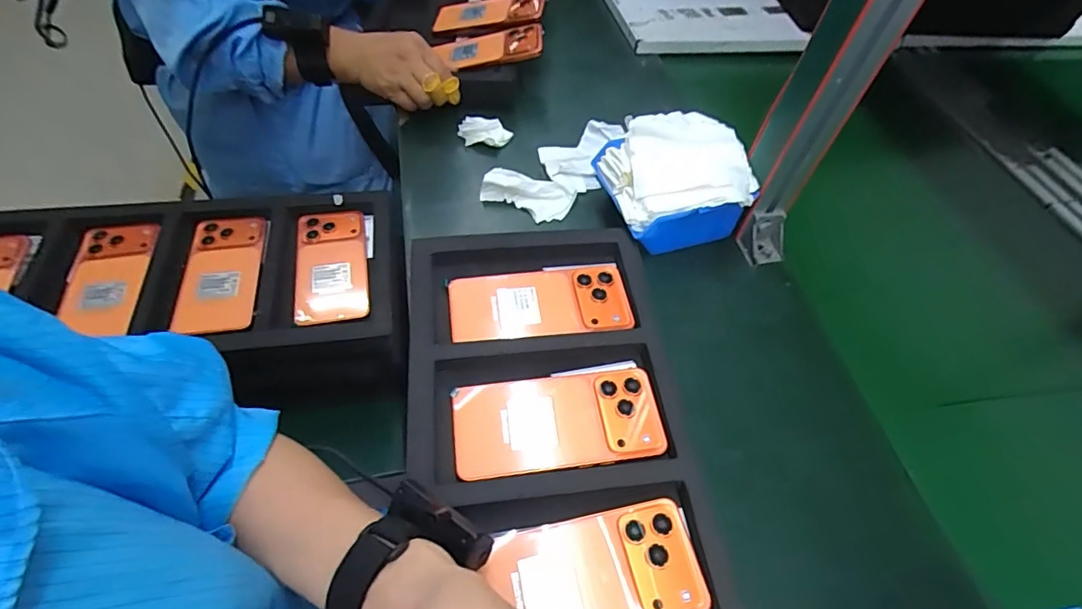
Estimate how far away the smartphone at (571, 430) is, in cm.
41.5
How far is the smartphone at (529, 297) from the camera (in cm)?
47.3
